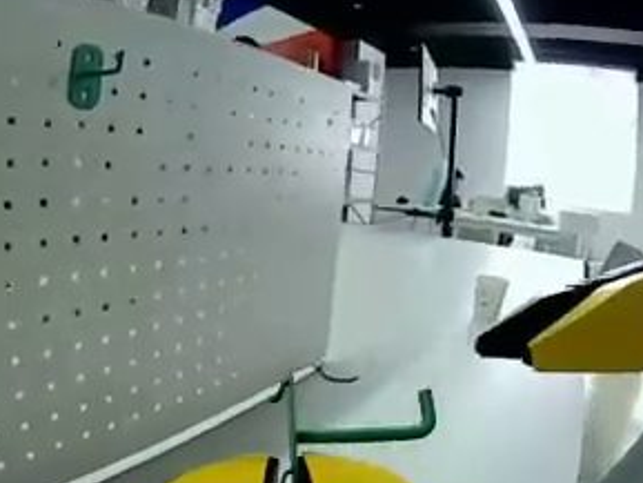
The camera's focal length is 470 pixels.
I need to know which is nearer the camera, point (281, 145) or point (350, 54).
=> point (281, 145)
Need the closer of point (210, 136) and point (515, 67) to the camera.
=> point (210, 136)
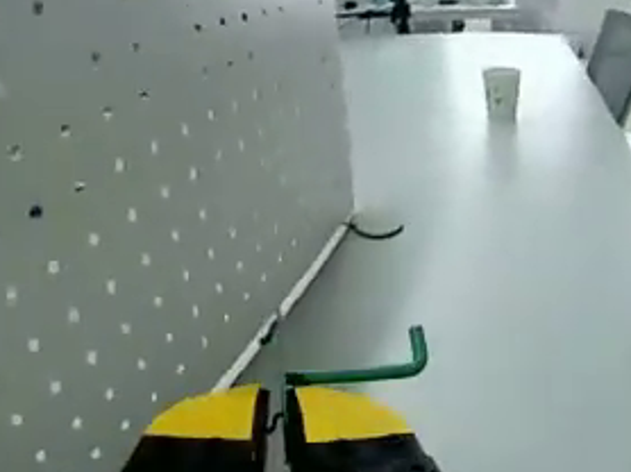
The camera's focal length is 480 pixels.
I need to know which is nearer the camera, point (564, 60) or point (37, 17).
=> point (37, 17)
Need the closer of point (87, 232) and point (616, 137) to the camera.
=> point (87, 232)
